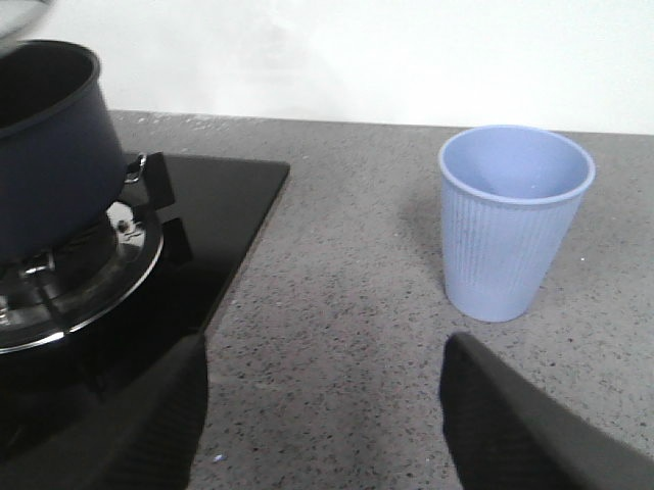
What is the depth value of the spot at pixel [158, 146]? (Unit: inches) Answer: Around 21.0 inches.
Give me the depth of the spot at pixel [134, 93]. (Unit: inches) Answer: Around 23.1 inches.
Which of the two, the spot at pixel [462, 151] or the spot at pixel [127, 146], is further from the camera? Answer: The spot at pixel [127, 146].
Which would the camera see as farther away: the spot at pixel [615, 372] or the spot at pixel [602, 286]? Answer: The spot at pixel [602, 286].
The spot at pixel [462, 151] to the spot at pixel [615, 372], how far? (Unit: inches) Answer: Around 6.2 inches.
